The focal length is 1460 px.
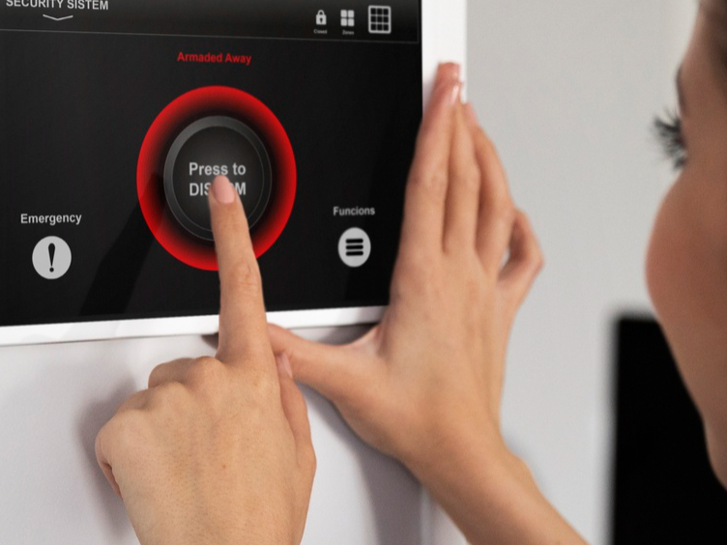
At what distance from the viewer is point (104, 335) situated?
609mm

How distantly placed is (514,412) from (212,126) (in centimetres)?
186

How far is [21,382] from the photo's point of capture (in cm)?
60

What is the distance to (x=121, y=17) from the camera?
599mm

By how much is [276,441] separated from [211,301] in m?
0.07

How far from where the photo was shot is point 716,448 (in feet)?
1.98

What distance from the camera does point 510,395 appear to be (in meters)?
2.41

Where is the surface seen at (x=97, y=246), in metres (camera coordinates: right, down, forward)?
(-0.11, -0.01, 0.60)

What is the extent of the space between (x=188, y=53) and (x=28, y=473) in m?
0.18

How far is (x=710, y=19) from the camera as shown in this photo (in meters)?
0.58

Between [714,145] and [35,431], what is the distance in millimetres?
295

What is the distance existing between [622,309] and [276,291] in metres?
1.92

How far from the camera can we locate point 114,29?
0.60 m

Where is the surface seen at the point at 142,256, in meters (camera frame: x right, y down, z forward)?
(-0.09, -0.01, 0.61)

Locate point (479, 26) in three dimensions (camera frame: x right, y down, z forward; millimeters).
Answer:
(184, -388, 2320)

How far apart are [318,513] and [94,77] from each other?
0.22 m

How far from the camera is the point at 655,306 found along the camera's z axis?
2.02 feet

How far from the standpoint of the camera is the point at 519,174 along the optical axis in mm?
2407
